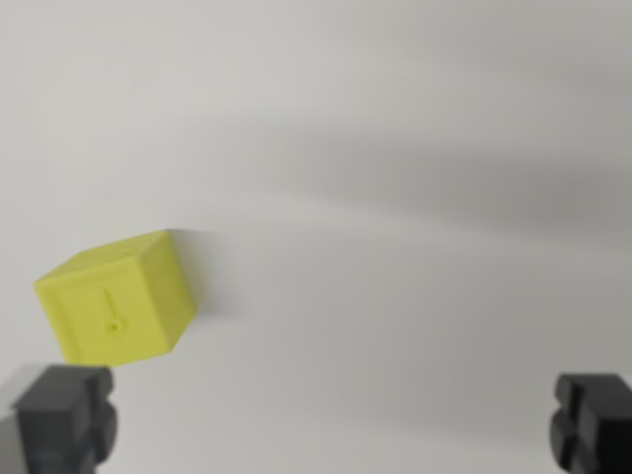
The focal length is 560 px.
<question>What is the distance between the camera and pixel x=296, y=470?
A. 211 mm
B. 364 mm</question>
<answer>B</answer>
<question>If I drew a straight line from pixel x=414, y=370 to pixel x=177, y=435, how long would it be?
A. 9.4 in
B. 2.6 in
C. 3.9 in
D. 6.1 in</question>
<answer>D</answer>
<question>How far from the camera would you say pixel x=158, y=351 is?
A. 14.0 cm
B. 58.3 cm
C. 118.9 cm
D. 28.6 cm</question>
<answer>D</answer>
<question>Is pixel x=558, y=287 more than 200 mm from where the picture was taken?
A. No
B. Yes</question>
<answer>B</answer>
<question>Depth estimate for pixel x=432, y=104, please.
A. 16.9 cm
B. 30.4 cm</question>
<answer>B</answer>
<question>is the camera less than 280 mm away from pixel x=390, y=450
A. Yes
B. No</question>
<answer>B</answer>
